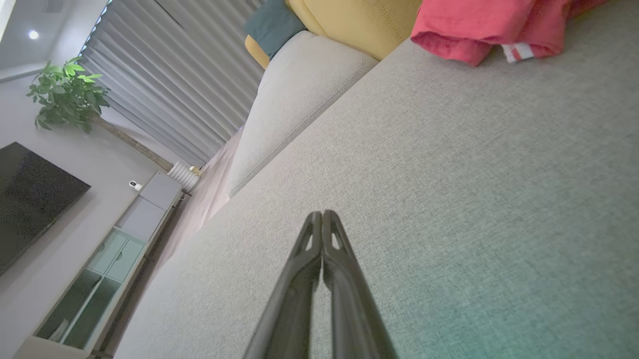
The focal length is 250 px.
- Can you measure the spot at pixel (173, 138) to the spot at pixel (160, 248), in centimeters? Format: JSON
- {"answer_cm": 202.0}
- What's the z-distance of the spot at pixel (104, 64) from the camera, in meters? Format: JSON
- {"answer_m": 3.121}
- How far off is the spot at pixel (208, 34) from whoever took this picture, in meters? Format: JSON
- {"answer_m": 3.088}
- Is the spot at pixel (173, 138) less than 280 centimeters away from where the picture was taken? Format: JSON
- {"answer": false}
